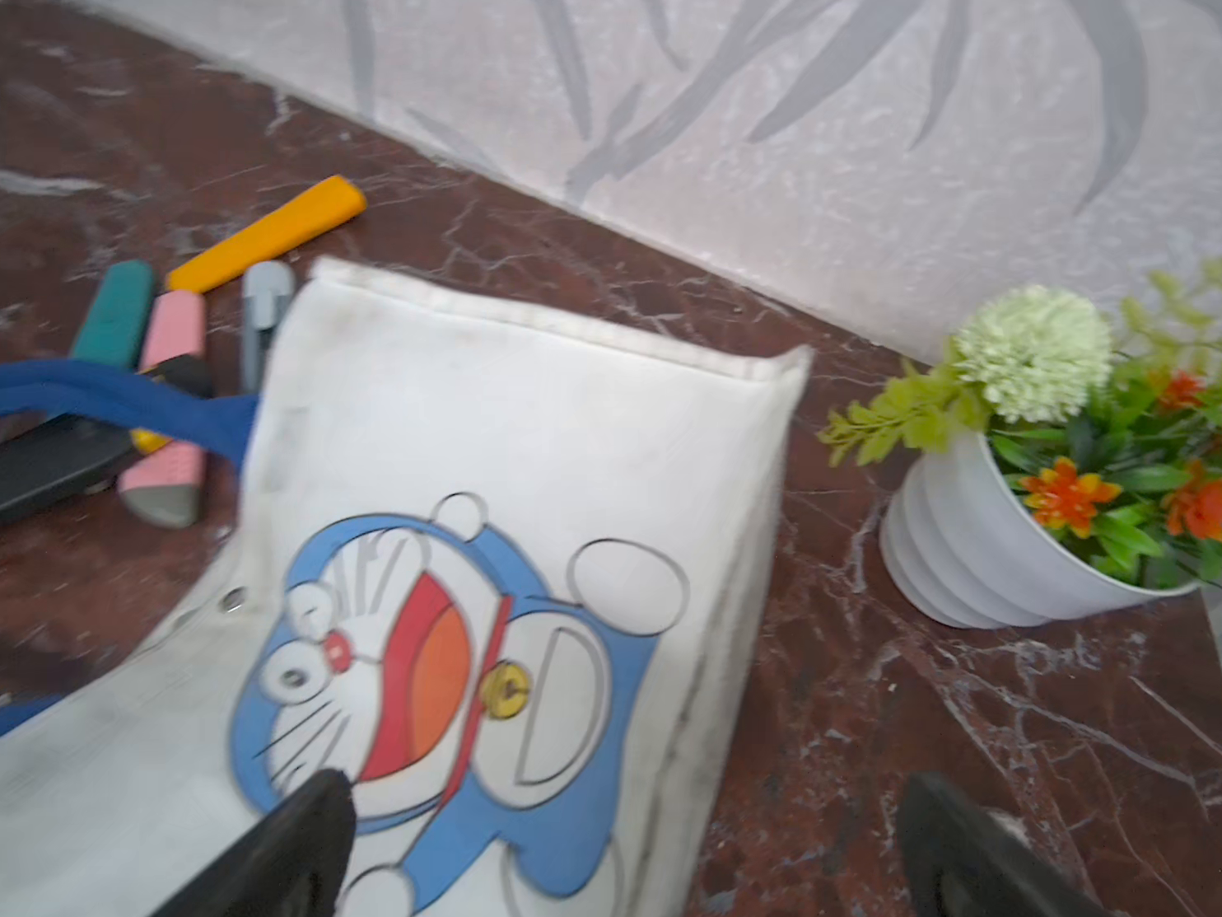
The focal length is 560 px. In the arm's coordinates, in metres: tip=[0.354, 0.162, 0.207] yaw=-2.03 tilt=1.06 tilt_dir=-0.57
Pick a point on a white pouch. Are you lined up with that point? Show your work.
White pouch: pixel (488, 571)
Going straight down, the gripper lands at: (560, 833)
Gap right in the picture ≈ -0.035 m
Gap up in the picture ≈ 0.087 m
Picture right, in the arm's axes = (cos(yaw), sin(yaw)) = (cos(-2.03), sin(-2.03)) = (-0.443, -0.896)
Picture up, in the arm's axes = (-sin(yaw), cos(yaw)) = (0.896, -0.443)
Move = gap right × picture right + gap up × picture up = -0.035 × (-0.443, -0.896) + 0.087 × (0.896, -0.443) = (0.093, -0.007) m
Target = tip + move = (0.354, 0.162) + (0.093, -0.007) = (0.447, 0.155) m
Length of the move = √(0.093² + (-0.007)²) = 0.093 m
Lined up (within 0.02 m)? 0.093 ≥ 0.02, so no
